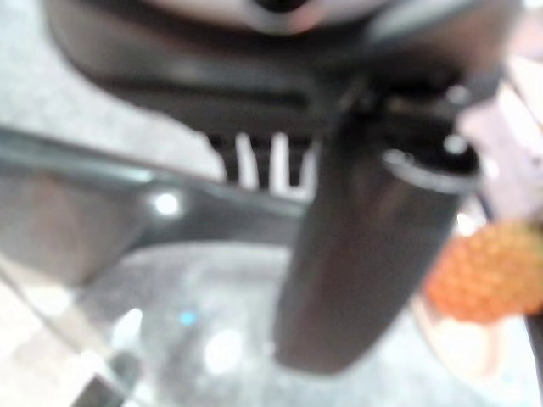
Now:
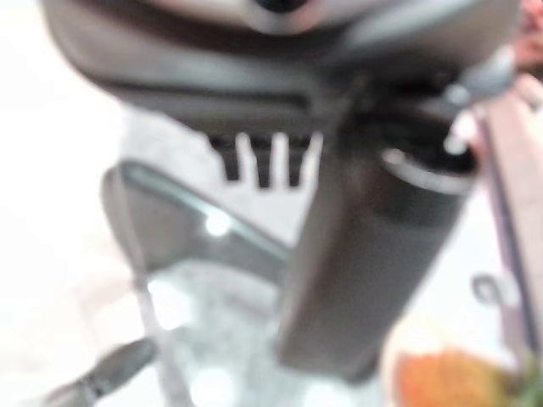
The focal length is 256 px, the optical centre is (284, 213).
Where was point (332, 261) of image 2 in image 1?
on the gripper
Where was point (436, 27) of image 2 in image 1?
on the gripper
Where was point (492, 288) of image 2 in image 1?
hidden
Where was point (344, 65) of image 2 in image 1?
on the gripper
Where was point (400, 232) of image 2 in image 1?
on the gripper
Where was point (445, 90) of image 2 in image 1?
on the gripper
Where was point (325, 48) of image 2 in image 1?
on the gripper
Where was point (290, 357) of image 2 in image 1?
on the gripper
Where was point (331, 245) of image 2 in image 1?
on the gripper
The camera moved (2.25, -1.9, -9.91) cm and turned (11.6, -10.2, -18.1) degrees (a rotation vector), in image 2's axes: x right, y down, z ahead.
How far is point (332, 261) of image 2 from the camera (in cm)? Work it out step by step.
Same point in image 1: it moves with the camera, so can't triangulate
Depth by eye: about 6.0 cm
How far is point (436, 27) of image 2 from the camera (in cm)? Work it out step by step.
Same point in image 1: it moves with the camera, so can't triangulate
Depth by eye: about 4.6 cm
